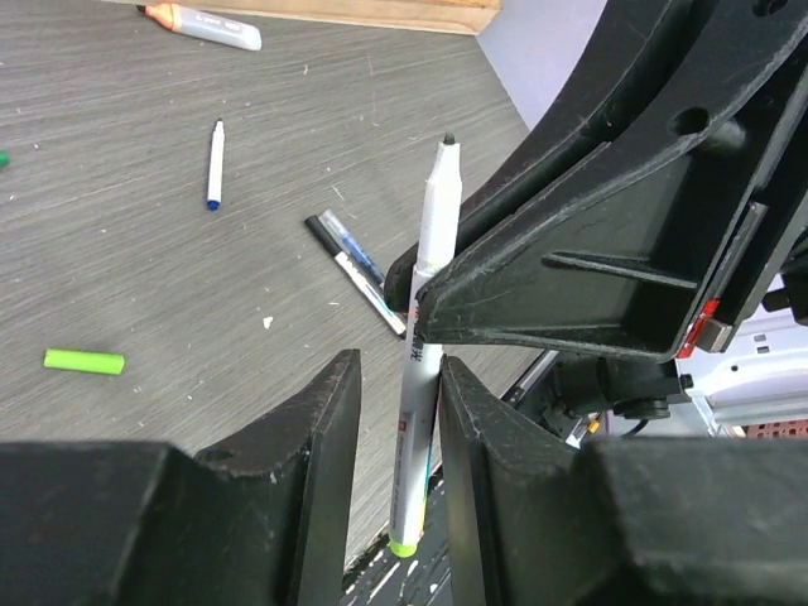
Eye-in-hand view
fingertip-to-blue pen seen at column 330, row 220 distance (centimeters) = 32
the white pen seen at column 445, row 186 depth (centimeters) = 11
